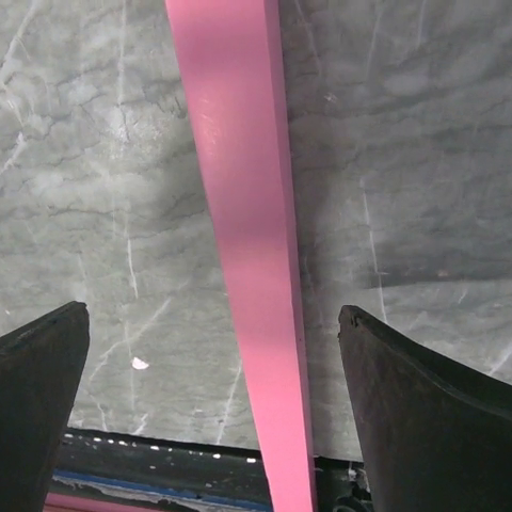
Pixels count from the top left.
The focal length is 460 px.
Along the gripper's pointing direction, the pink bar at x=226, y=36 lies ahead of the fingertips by 1.6 cm.
